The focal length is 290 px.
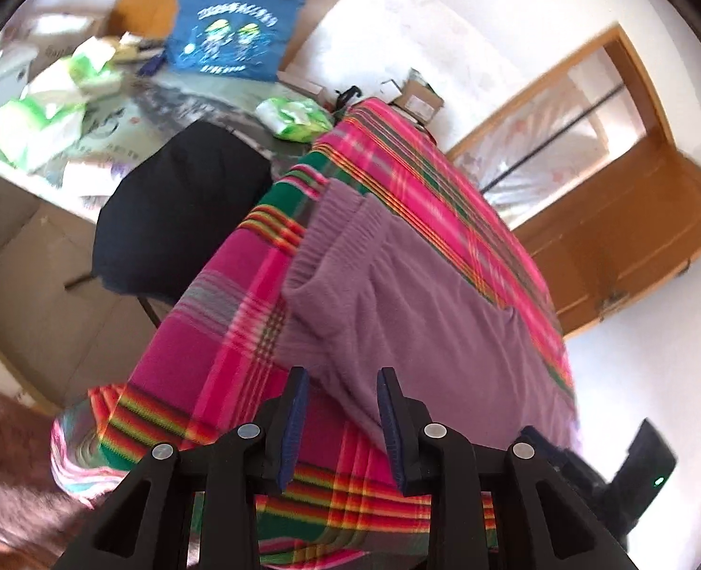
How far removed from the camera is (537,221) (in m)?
1.69

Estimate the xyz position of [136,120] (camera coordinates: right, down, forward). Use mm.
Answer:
(-305, -242, 286)

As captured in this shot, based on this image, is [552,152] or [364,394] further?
[552,152]

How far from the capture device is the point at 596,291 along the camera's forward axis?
1.03m

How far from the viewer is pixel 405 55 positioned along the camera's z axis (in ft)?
3.49

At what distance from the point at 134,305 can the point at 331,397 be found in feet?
2.72

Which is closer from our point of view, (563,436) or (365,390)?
(365,390)

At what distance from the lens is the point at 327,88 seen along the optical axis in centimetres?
125.2

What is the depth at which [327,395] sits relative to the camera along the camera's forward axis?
0.15 metres

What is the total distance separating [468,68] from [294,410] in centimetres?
156.0

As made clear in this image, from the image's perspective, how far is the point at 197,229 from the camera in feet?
0.84

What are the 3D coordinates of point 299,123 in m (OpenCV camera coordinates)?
(-0.085, -0.278, 0.443)

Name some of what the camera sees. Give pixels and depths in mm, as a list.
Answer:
- black chair (177,206): 247 mm
- purple sweater (442,315): 231 mm
- pink-and-green plaid blanket (234,334): 135 mm

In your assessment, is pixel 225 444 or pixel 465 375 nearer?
pixel 225 444

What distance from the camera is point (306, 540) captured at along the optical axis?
0.332 ft

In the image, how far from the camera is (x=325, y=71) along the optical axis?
1187 mm

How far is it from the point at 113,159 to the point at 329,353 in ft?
1.14

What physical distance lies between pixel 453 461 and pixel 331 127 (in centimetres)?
58.5
